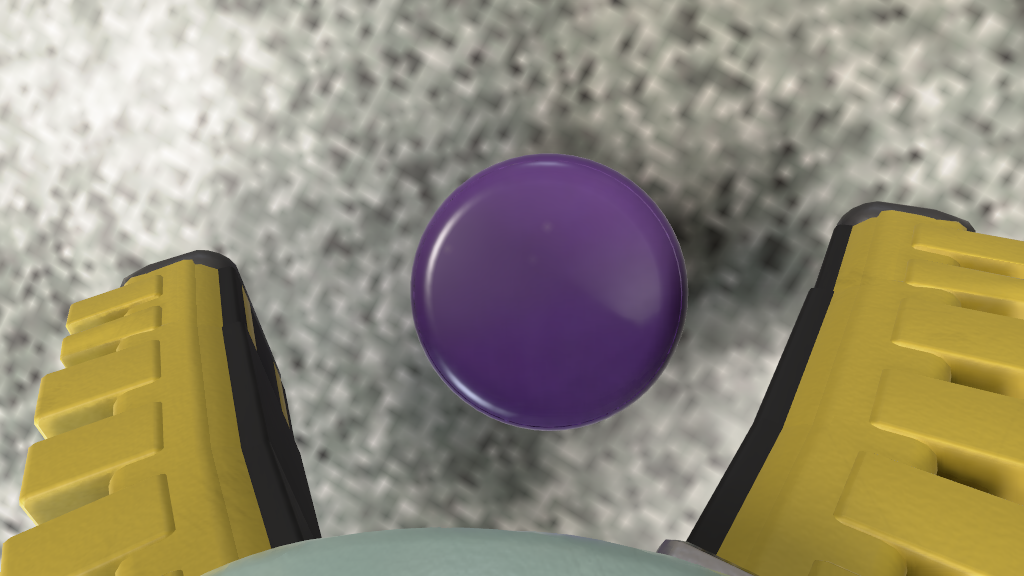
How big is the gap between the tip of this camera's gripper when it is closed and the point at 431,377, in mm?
51

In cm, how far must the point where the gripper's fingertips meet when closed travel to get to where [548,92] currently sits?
6.0

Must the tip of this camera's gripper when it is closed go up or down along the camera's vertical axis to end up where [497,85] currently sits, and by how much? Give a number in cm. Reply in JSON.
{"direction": "up", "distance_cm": 5.0}

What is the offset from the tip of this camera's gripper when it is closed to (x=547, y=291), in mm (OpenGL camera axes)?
(3, 5, 4)

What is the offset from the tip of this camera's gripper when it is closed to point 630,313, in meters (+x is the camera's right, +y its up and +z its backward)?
(0.016, 0.002, 0.005)

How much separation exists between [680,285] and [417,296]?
42 millimetres

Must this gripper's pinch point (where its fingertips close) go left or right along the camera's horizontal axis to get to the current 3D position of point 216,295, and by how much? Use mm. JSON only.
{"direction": "left", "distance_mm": 47}

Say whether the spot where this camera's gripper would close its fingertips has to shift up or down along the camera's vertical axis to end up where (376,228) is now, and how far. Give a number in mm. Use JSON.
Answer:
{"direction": "up", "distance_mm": 19}

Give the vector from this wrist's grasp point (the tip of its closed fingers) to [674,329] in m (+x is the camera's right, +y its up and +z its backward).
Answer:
(0.023, -0.001, 0.005)

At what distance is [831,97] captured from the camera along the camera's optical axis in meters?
0.147

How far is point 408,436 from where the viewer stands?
164mm

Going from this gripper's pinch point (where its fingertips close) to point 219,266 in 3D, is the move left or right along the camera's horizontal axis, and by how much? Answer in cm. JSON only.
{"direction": "left", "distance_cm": 5.0}

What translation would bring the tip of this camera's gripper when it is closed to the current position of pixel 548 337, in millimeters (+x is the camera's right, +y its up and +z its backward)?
(3, -2, 3)

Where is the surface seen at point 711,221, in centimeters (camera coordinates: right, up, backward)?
(4.2, 1.4, -15.2)

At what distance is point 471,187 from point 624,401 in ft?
0.139

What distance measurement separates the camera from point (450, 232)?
0.379ft

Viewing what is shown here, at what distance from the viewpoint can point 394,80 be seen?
0.518 feet

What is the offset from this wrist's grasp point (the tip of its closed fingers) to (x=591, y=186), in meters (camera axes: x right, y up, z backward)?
(0.010, 0.022, 0.006)

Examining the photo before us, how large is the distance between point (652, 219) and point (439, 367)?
0.138 feet

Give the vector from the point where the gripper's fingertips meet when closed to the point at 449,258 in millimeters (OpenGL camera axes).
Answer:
(-13, 11, 2)
